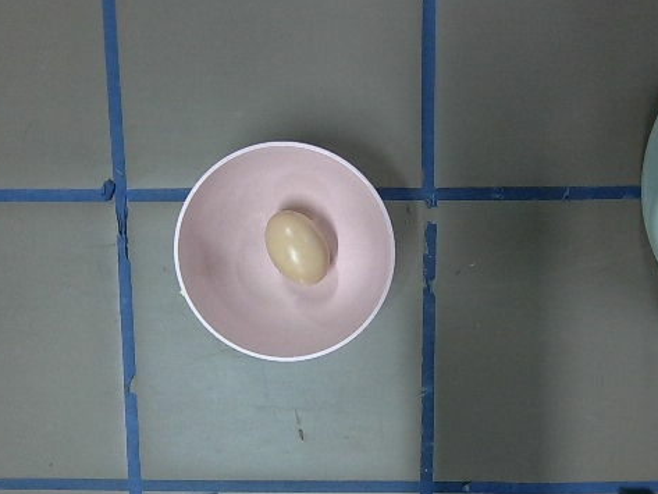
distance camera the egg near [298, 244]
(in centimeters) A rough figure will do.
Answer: 46 centimeters.
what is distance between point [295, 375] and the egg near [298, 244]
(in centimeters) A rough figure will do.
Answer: 12 centimeters.
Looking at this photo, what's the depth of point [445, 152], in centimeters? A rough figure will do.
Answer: 49 centimeters.
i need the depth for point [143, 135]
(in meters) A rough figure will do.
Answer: 0.51 meters.
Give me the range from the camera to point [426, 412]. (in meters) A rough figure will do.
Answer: 0.51 meters.
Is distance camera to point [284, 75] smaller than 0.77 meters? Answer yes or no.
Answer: Yes.
